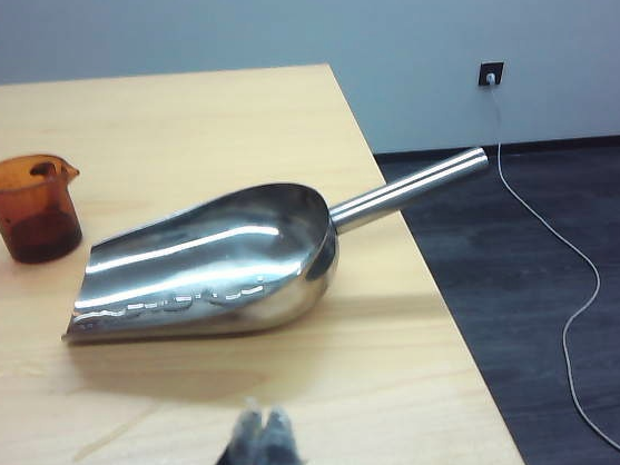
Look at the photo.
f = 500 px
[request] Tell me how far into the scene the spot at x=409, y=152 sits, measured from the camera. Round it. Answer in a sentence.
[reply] It's about 2.1 meters away.
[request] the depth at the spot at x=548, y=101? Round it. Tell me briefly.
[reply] About 2.1 meters from the camera.
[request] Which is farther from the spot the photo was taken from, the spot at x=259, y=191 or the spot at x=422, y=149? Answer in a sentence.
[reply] It would be the spot at x=422, y=149.
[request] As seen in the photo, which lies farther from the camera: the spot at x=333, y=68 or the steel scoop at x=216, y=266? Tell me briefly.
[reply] the spot at x=333, y=68
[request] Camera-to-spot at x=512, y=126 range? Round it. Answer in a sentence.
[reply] I'd estimate 2.1 meters.
